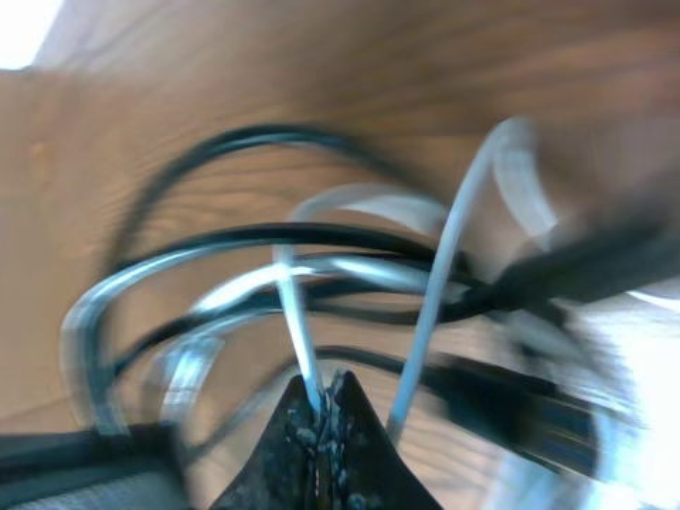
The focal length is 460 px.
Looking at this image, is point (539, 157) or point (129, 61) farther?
point (129, 61)

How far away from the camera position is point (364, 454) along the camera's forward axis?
6.8 centimetres

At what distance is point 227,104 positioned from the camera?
1.198 feet

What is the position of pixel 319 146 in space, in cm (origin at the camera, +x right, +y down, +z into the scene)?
(-1.4, -7.1, 30.1)

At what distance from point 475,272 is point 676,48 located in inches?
4.67

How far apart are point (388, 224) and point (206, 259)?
0.22m

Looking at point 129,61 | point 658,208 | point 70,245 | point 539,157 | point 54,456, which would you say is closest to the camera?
point 54,456

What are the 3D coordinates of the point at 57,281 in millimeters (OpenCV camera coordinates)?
(-526, 49, 820)

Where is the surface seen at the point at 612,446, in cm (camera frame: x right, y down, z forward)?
(11.7, 8.3, 20.5)

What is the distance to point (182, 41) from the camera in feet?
1.30

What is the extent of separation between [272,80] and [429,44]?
0.13m

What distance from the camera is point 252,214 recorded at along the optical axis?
1.200 ft

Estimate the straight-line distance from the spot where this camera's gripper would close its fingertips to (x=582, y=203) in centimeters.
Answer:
16.0

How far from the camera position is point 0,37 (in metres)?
0.67

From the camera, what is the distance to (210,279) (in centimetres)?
42.9

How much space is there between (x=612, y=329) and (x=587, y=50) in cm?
11.4

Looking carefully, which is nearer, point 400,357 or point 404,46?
point 404,46

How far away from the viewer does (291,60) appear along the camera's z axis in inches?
12.00

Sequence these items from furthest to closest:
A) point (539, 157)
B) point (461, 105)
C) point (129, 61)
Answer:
point (129, 61)
point (461, 105)
point (539, 157)

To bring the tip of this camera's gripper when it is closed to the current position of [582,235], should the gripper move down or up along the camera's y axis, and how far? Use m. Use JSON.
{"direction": "up", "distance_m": 0.043}

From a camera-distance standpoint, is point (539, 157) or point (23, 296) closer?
point (539, 157)

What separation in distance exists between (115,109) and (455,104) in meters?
0.45

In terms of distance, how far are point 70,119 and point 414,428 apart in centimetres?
64.8

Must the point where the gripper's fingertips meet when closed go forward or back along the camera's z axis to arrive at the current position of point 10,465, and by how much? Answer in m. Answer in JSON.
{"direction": "forward", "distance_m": 0.020}

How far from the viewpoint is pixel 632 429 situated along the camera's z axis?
0.20 m

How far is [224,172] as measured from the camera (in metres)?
0.38

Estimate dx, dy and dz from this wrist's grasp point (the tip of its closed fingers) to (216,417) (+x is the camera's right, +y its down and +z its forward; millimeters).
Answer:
(-125, 136, 381)
